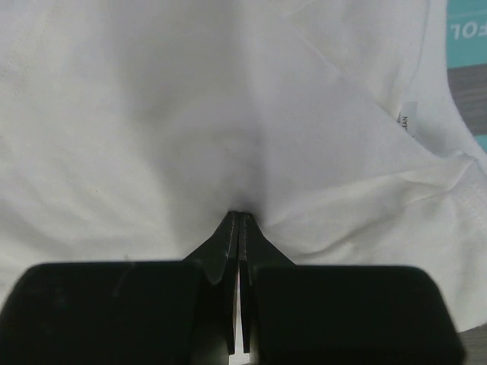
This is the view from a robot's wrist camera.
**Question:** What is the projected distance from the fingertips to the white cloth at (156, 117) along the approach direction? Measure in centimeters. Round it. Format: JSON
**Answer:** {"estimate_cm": 2}

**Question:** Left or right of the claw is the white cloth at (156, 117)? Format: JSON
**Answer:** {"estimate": "left"}

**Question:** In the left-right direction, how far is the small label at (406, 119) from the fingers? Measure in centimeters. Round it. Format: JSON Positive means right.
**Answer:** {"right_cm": 7}

